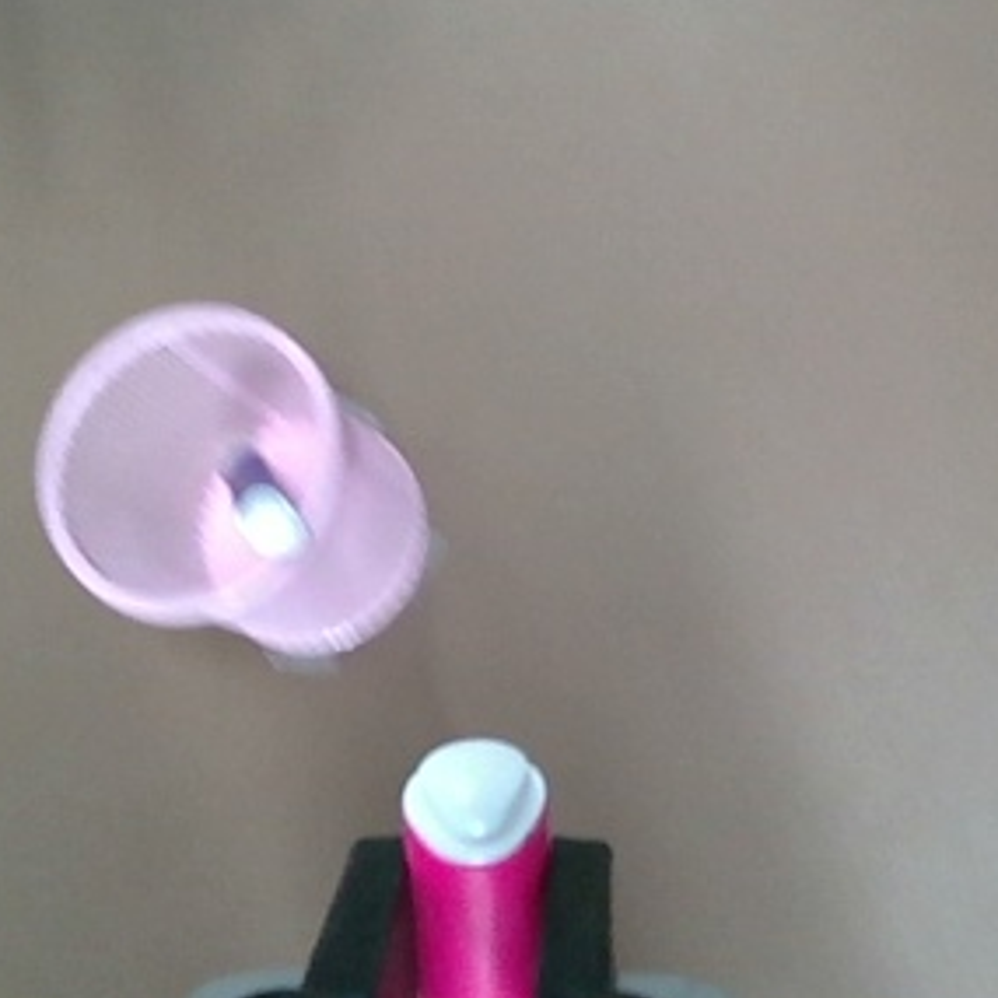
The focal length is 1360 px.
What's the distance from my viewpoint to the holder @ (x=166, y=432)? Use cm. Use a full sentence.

From the lens, the holder @ (x=166, y=432) is about 40.4 centimeters away.

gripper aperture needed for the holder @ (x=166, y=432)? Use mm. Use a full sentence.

Side to side, the width of the holder @ (x=166, y=432) is about 82 millimeters.

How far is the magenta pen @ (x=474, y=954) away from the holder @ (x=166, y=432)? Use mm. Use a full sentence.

The Euclidean distance from the magenta pen @ (x=474, y=954) to the holder @ (x=166, y=432) measures 288 millimeters.

